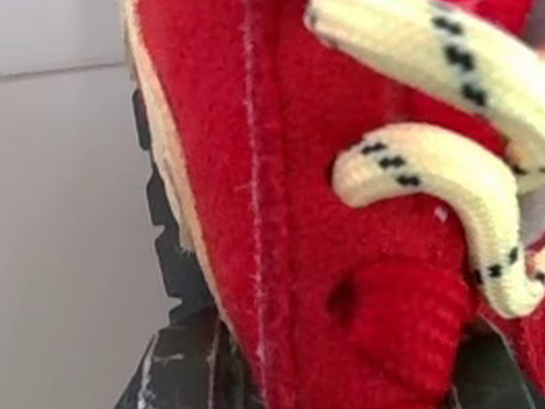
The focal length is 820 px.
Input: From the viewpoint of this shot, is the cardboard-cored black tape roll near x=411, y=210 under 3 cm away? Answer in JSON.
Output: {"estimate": null}
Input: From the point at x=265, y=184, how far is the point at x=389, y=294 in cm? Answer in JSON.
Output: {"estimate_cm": 1.3}
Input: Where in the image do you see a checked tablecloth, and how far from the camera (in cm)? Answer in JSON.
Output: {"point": null, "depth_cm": null}
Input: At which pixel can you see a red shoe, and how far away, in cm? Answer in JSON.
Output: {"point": [333, 186], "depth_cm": 6.6}
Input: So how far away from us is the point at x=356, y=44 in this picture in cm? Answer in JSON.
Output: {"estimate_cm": 6.4}
